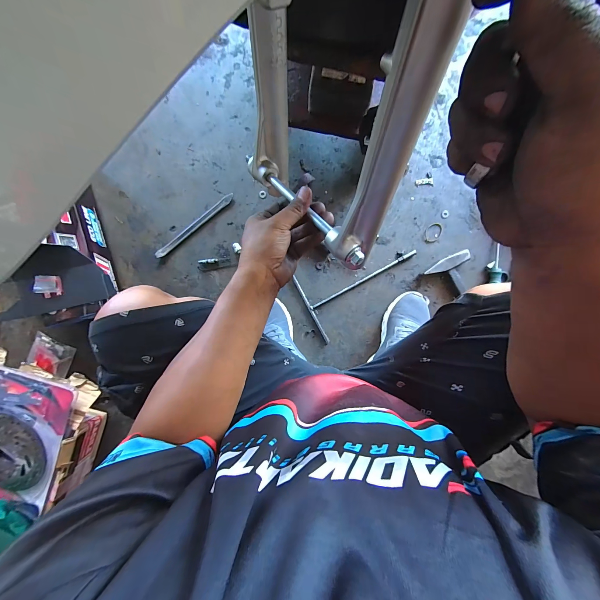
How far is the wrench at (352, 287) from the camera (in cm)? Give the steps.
Opposite edges: (415, 249), (323, 342)
Physical size across the line of sight ≈ 33.5 cm
Apparent size = √((415 − 323)² + (342 − 249)²) = 131 px
Focal length ≈ 260 px
Distance from the camera = focal length × physical size ÷ apparent size = 260 × 33.5 ÷ 131 = 66.5 cm
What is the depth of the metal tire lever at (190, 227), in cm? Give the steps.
Opposite edges: (156, 258), (233, 195)
Physical size across the line of sight ≈ 25.8 cm
Apparent size = √((233 − 156)² + (258 − 195)²) = 99 px
Distance from the camera = focal length × physical size ÷ apparent size = 260 × 25.8 ÷ 99 = 67.8 cm
